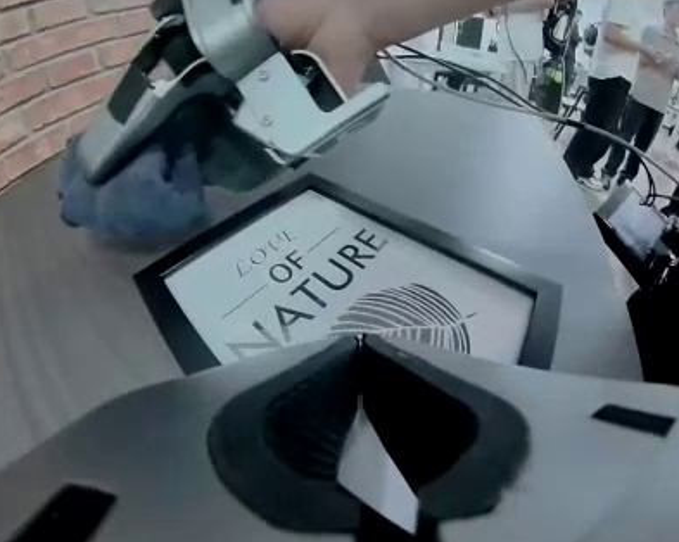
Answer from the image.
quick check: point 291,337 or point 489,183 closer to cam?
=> Point 291,337.
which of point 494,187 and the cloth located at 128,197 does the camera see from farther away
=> Point 494,187.
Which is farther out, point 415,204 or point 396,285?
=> Point 415,204.
